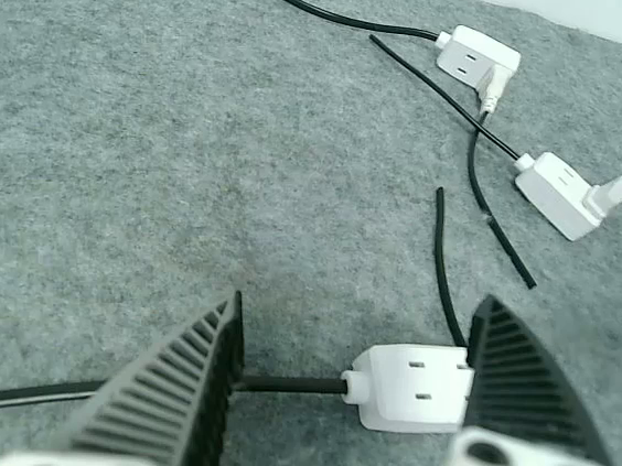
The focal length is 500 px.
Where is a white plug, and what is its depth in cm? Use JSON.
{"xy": [472, 56], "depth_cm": 35.5}
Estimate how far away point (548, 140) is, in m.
0.365
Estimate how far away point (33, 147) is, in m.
0.220
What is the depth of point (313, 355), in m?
0.207
